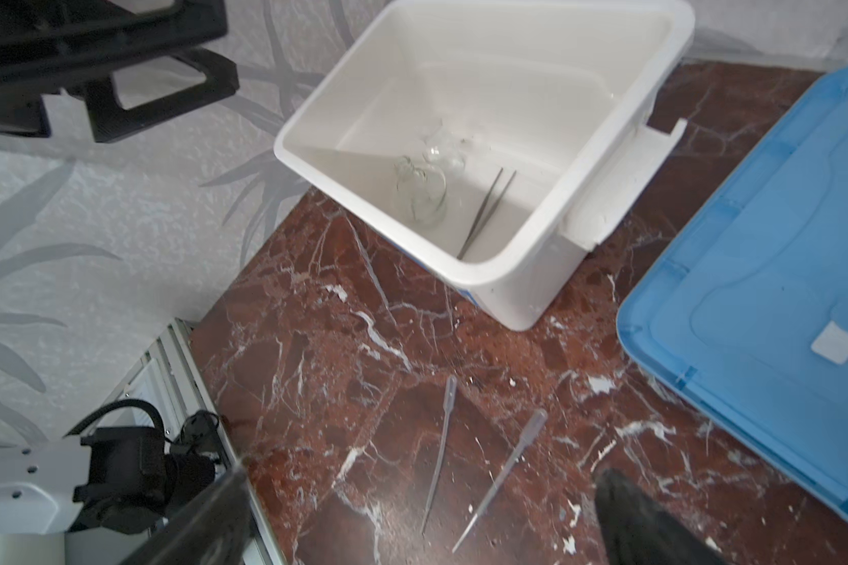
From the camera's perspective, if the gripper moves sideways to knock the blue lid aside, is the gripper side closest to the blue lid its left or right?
right

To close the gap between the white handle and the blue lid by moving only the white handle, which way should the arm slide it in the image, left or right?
right

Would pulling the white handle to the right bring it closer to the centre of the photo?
no

